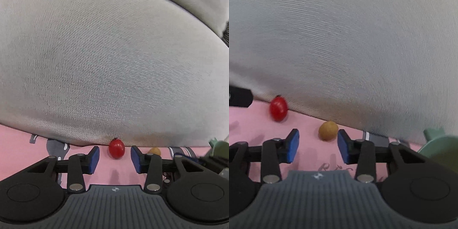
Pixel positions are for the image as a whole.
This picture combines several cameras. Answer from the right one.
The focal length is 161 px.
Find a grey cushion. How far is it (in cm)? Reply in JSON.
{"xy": [332, 36], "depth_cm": 19.6}
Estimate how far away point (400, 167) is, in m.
0.06
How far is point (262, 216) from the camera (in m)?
0.04
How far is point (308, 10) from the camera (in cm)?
18.4
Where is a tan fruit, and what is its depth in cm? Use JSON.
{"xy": [328, 130], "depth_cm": 19.2}
